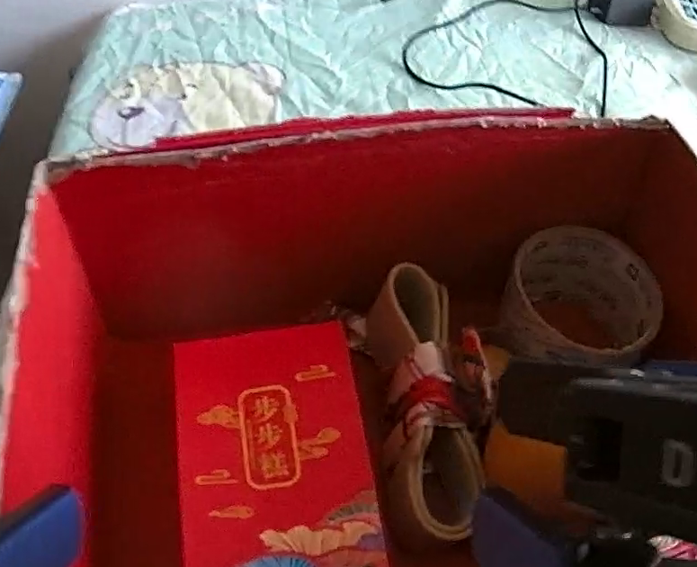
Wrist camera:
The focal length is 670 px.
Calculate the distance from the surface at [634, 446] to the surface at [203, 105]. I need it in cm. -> About 46.4 centimeters apart.
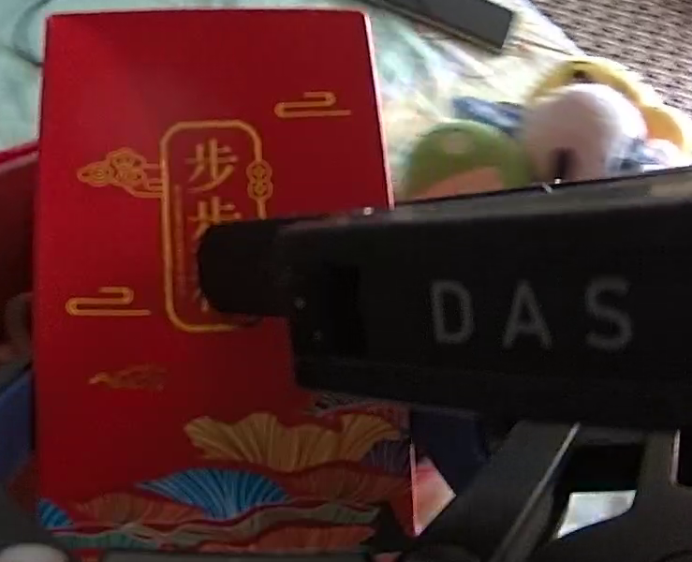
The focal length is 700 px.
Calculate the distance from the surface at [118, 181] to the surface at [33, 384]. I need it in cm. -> About 4.5 centimeters apart.
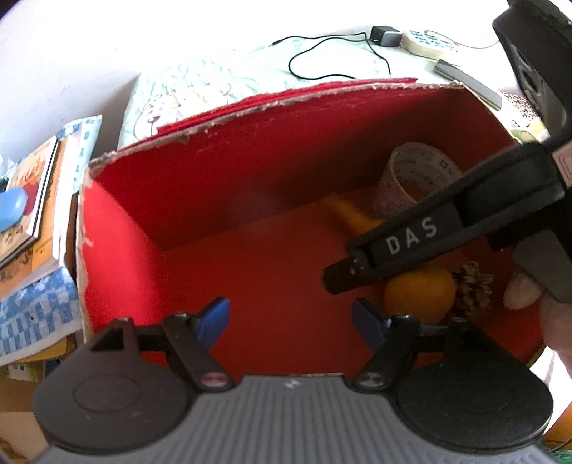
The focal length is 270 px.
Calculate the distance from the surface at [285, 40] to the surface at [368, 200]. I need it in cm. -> About 40.7 centimeters apart.
